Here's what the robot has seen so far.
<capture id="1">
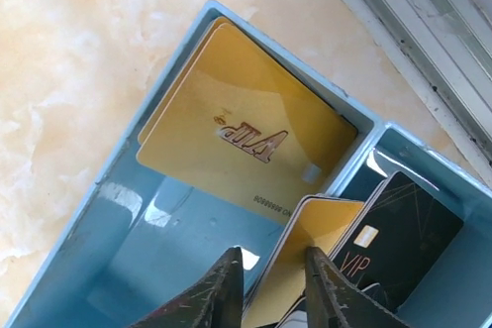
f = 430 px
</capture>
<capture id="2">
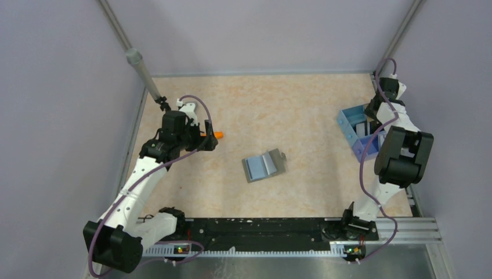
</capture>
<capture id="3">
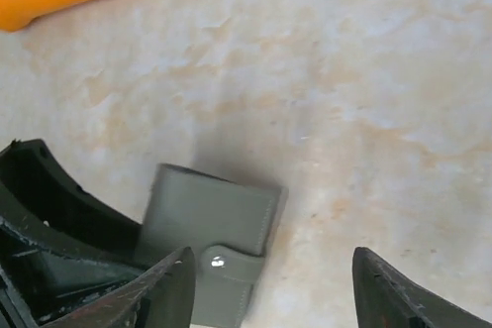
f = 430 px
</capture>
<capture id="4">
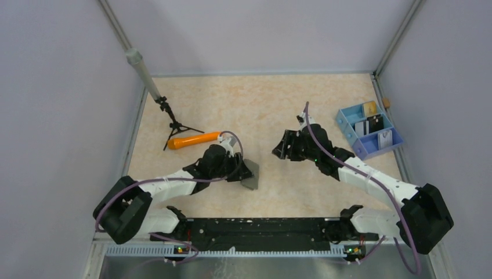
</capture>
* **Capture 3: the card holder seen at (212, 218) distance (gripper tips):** 4.9in
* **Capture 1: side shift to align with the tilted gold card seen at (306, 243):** 0.4in to the right
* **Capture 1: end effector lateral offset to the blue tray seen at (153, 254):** 2.6in to the left
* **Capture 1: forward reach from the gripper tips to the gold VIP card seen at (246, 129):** 1.7in
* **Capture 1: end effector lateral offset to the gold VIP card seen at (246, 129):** 0.4in to the left
